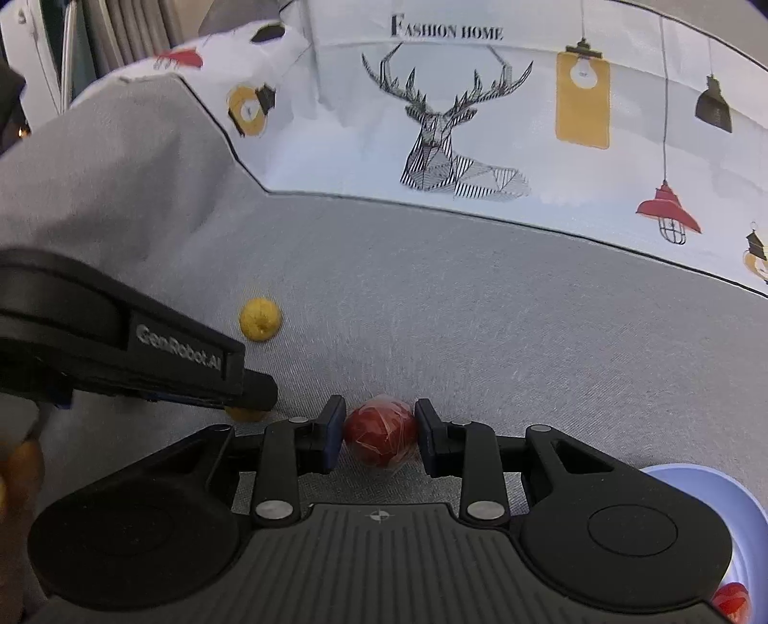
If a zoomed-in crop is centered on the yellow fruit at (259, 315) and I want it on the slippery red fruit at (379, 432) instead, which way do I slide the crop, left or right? Right
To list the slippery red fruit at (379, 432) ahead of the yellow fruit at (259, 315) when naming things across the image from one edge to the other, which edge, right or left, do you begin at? Right
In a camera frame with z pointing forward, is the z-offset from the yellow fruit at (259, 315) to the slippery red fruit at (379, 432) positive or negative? Negative
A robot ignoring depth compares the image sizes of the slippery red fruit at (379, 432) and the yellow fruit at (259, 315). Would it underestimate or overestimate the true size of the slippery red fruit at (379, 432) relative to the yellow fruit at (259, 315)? Overestimate
